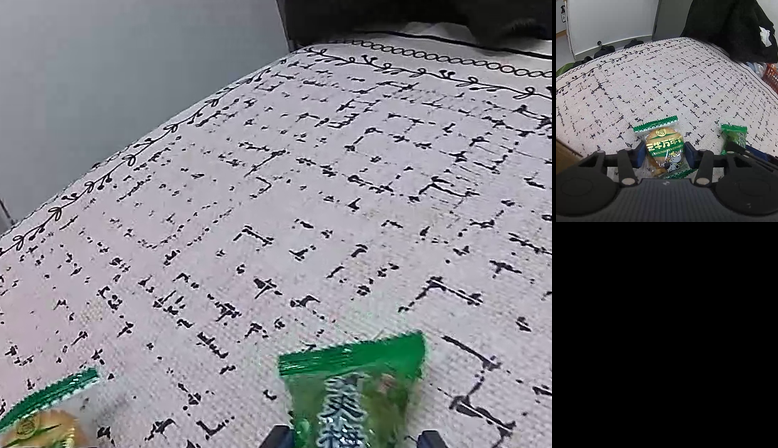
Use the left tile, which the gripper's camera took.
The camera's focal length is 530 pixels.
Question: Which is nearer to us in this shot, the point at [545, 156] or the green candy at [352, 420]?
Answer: green candy at [352, 420]

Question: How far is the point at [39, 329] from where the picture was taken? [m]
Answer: 0.278

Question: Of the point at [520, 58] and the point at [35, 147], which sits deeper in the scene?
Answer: point at [35, 147]

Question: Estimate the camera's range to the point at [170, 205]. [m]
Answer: 0.331

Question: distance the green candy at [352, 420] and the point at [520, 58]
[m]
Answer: 0.311

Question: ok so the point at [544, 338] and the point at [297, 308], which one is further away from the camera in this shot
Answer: point at [297, 308]

